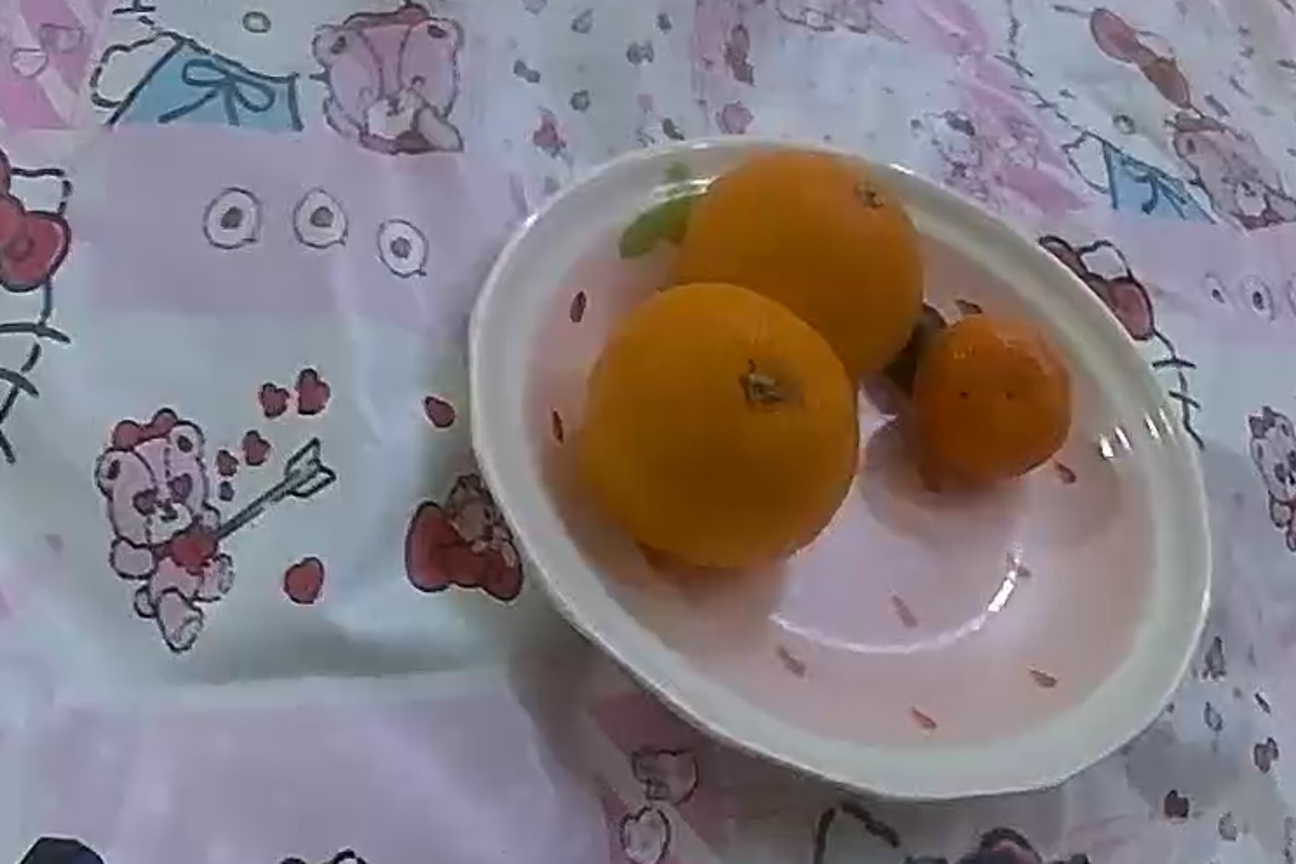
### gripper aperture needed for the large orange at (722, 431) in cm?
5.9cm, roughly.

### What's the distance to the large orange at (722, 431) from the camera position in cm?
Around 21.0cm.

